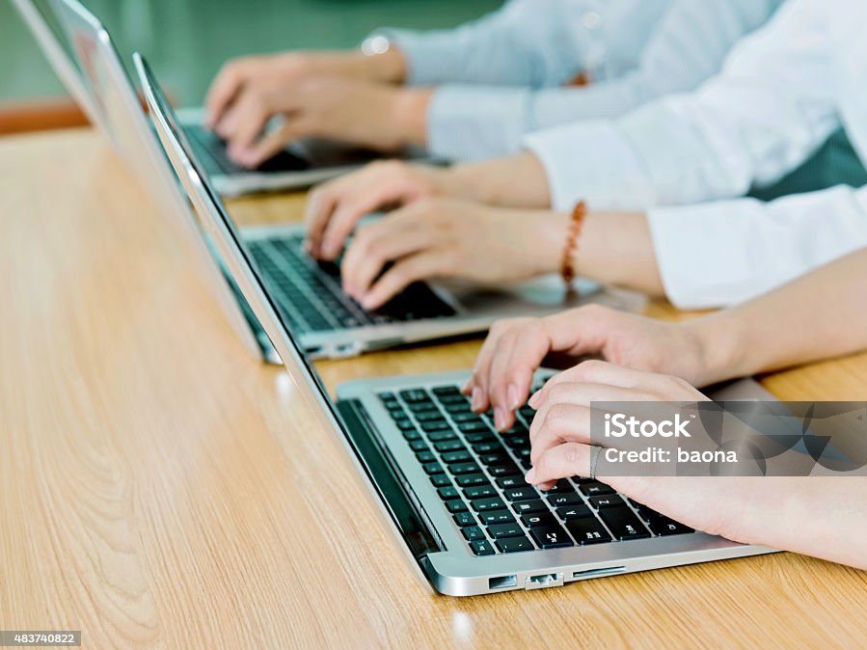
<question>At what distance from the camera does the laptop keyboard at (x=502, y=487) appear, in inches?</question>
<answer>29.4</answer>
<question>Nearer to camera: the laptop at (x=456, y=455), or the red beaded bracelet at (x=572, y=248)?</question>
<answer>laptop</answer>
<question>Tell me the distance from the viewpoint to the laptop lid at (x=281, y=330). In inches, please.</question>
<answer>27.8</answer>
